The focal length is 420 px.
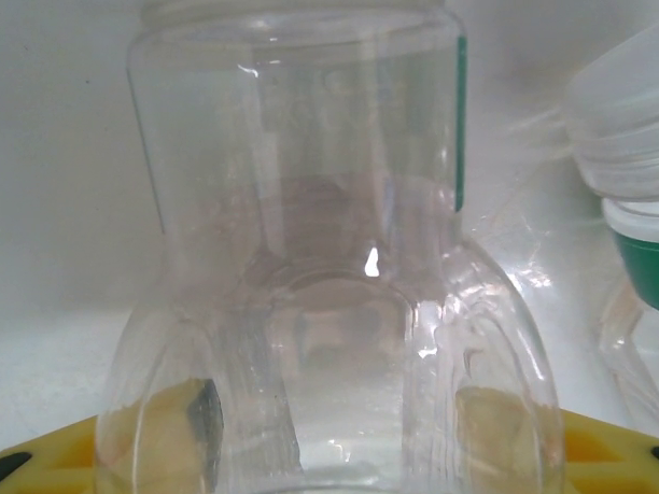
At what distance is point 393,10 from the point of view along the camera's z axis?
93mm

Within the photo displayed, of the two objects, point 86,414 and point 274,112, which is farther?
point 86,414

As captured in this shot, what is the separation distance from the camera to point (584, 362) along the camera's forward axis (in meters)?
0.12

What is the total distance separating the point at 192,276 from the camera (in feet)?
0.39

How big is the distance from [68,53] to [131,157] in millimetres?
25

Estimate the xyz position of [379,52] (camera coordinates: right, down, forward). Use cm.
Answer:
(1.2, -4.6, 9.9)

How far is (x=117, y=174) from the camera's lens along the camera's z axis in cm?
10.3

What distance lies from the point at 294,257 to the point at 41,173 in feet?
0.21

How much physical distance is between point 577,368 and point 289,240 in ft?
0.30

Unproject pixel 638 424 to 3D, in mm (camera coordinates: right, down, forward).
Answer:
(97, 56, 131)

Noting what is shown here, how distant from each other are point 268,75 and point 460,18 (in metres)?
0.04

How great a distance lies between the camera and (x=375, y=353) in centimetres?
12.2

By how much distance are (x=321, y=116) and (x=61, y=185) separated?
0.07m

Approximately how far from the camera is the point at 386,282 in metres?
0.12

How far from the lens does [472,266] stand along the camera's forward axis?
0.12m

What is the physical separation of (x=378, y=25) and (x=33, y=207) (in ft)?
0.31

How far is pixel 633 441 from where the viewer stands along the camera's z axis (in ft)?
0.21

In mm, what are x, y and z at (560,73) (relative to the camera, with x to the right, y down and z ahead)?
(53, -40, 96)

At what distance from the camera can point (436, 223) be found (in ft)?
0.37
